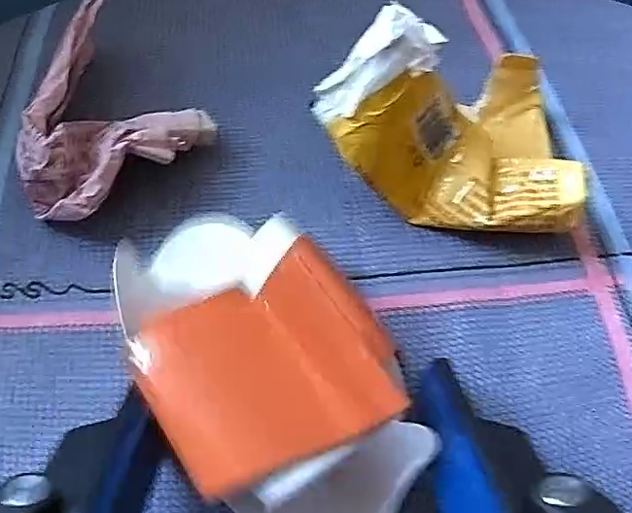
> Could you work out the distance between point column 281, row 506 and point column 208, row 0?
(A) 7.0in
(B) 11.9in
(A) 7.0in
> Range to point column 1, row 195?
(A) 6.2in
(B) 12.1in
(A) 6.2in
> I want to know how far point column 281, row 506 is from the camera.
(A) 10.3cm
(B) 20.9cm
(A) 10.3cm
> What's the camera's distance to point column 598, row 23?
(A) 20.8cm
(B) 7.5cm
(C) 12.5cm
(A) 20.8cm
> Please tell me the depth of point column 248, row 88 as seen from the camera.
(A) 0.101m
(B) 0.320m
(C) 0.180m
(C) 0.180m
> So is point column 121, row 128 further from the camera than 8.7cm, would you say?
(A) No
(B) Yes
(B) Yes
